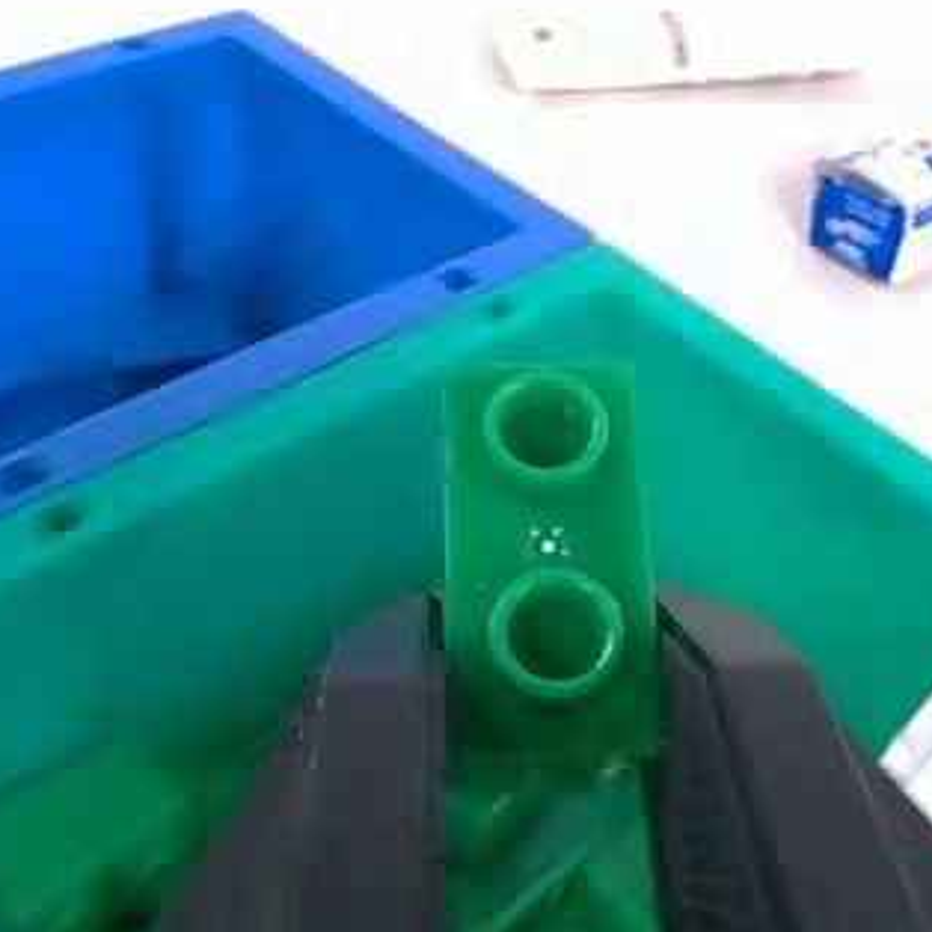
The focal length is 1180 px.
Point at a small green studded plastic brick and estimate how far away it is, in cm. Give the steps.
Position in the image: (547, 553)
Edge pixels: (539, 366), (557, 775)
Apparent size = √((557 − 539)² + (775 − 366)²) = 409 px
True size ≈ 3.4 cm
Depth = focal length × true size ÷ apparent size = 1180 × 3.4 ÷ 409 = 9.8 cm
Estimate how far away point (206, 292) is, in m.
0.299
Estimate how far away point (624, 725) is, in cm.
8.6
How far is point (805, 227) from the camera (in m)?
0.386
